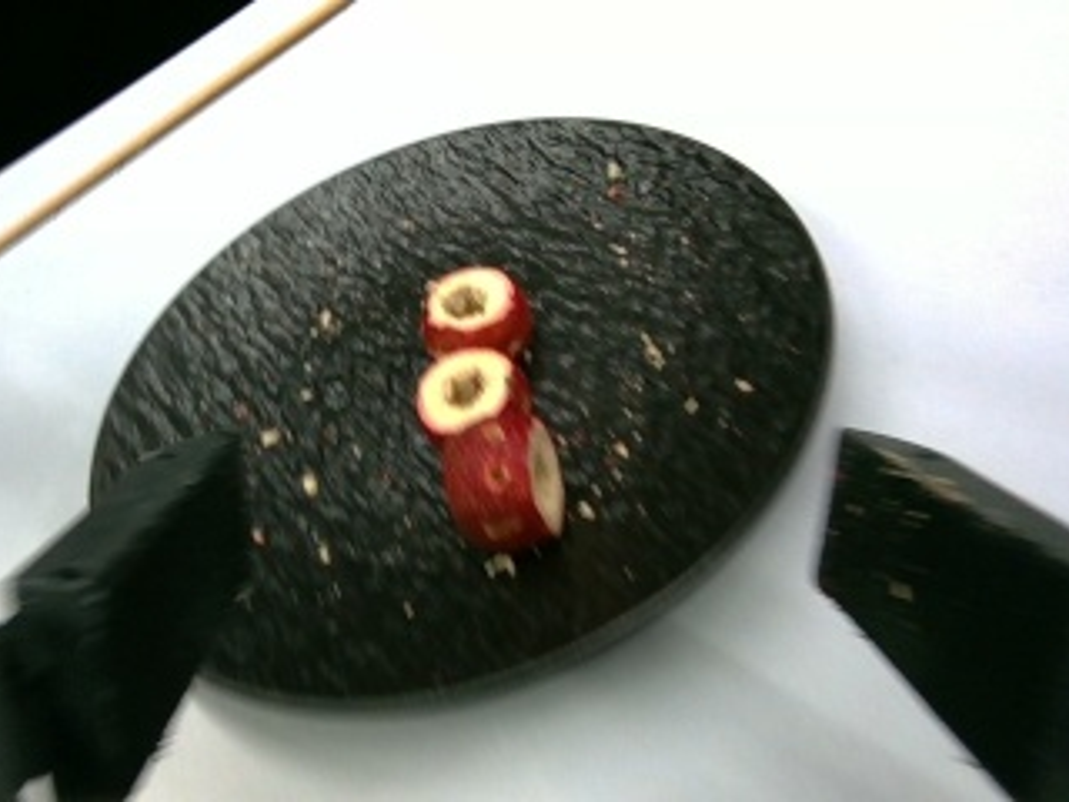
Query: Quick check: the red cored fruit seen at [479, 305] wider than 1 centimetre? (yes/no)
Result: Yes.
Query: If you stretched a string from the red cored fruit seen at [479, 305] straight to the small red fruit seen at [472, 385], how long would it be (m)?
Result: 0.029 metres.
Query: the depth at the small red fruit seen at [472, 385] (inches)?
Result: 7.3 inches.
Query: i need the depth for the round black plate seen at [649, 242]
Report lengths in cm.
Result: 21.2 centimetres.
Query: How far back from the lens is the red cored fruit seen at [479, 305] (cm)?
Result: 20.3 centimetres.
